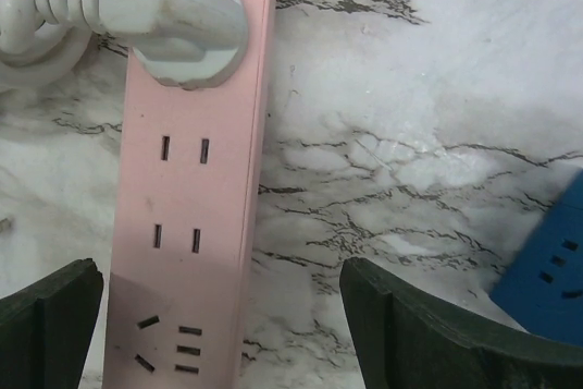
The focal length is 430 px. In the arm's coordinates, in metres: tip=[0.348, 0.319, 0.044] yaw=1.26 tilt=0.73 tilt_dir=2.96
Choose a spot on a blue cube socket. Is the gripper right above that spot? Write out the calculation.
Blue cube socket: at (541, 287)
Going straight down, the gripper lands at: (220, 269)
Gap right in the image ≈ 0.108 m
Gap up in the image ≈ -0.005 m
Image right, in the arm's axes = (cos(yaw), sin(yaw)) = (cos(1.26), sin(1.26)) = (0.306, 0.952)
Image up, in the arm's axes = (-sin(yaw), cos(yaw)) = (-0.952, 0.306)
Move = gap right × image right + gap up × image up = 0.108 × (0.306, 0.952) + (-0.005) × (-0.952, 0.306) = (0.038, 0.101) m
New position = tip + move = (0.348, 0.319) + (0.038, 0.101) = (0.386, 0.420) m
Length of the move = √(0.038² + 0.101²) = 0.108 m
Lined up (within 0.02 m)? 0.108 ≥ 0.02, so no
